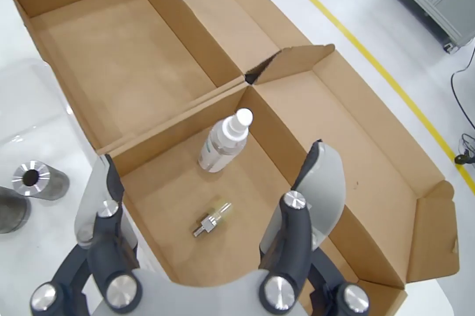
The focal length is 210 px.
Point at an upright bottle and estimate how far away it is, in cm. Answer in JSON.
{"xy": [224, 142], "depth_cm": 20.9}
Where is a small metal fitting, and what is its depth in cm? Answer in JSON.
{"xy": [212, 222], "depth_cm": 26.1}
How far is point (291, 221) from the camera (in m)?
0.079
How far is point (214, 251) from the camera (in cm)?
27.0
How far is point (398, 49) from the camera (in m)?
1.612
